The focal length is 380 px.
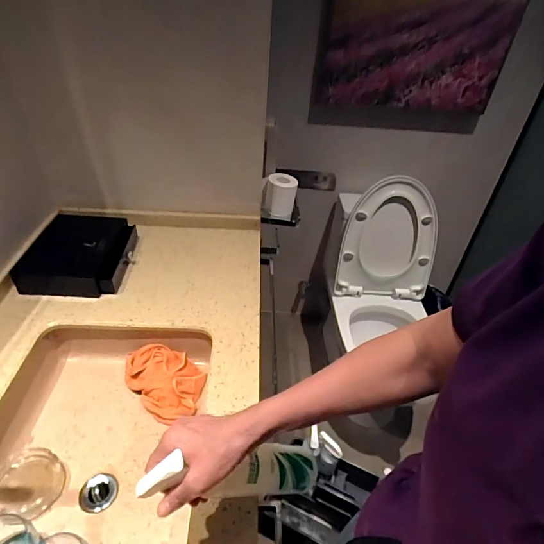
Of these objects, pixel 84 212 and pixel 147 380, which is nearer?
pixel 147 380

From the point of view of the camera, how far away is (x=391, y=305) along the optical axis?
61.42 inches

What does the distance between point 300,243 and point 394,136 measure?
24.07 inches

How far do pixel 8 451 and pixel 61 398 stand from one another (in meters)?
0.13

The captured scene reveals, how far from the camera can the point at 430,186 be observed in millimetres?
1548

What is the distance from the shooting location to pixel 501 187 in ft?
5.11

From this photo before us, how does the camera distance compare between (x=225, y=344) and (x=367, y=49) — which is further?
(x=367, y=49)

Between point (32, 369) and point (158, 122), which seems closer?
point (32, 369)

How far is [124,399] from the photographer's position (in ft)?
2.59

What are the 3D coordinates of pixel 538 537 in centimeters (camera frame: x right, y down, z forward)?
(12.1, 12.1, 17.2)

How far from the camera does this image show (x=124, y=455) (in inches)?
27.81

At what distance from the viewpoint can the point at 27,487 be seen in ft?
2.12

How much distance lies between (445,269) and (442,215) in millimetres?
279

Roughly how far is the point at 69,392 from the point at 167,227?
50.8 centimetres

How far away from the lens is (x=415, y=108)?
1.32 meters

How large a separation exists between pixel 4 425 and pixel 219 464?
55.5 cm

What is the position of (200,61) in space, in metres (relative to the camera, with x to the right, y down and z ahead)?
(-0.172, -0.506, 0.907)

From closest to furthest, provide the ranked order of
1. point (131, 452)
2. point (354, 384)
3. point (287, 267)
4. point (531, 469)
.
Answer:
point (531, 469)
point (354, 384)
point (131, 452)
point (287, 267)

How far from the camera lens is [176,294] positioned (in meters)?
0.90

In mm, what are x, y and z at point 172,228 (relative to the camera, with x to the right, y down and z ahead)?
(-294, -128, 1113)

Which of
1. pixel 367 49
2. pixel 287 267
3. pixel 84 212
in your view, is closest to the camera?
pixel 84 212

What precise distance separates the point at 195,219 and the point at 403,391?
845 mm

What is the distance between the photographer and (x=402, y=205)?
141.5 centimetres
